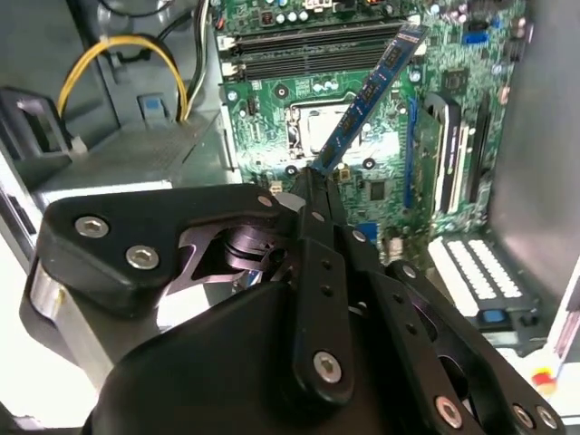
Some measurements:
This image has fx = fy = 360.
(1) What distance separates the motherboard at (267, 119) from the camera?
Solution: The depth is 0.326 m.
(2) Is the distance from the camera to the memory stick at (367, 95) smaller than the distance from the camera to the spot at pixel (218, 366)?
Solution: No
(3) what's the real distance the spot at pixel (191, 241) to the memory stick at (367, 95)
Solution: That's roughly 0.118 m.
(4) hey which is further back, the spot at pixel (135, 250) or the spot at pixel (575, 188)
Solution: The spot at pixel (575, 188) lies farther out.
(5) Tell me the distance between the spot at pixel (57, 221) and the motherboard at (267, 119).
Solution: Best guess: 0.270 m.
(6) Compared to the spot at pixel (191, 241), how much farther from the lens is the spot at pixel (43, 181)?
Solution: 0.122 m.
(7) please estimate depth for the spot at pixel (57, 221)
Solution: Around 0.071 m.
